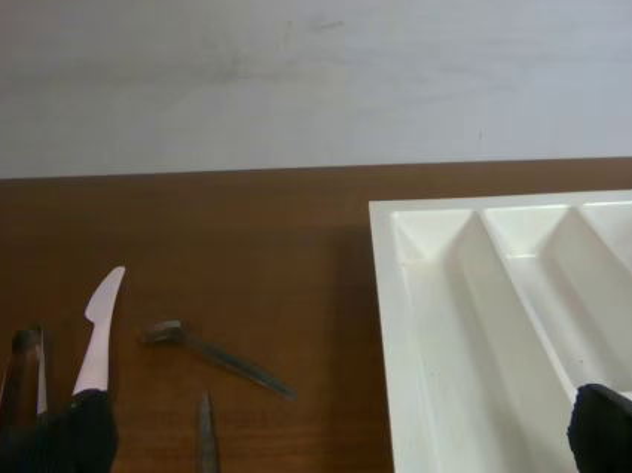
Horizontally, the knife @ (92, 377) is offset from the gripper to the left.
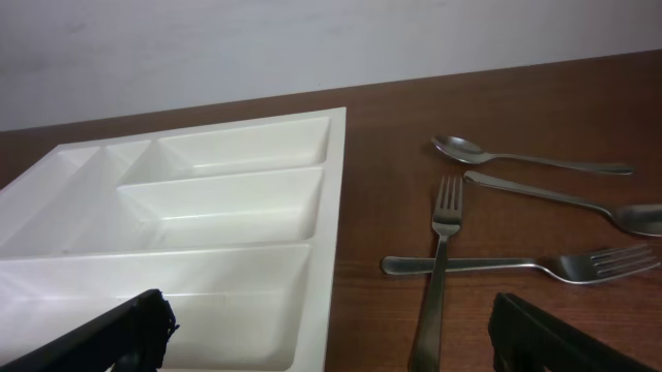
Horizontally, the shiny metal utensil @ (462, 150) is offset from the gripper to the right.
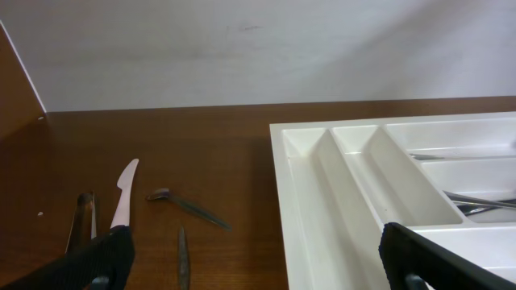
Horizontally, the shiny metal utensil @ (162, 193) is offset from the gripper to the left.
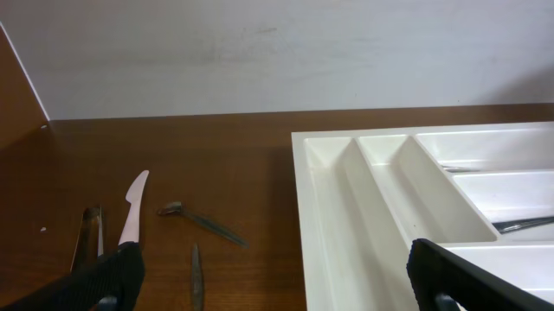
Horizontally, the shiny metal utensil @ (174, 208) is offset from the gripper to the left.
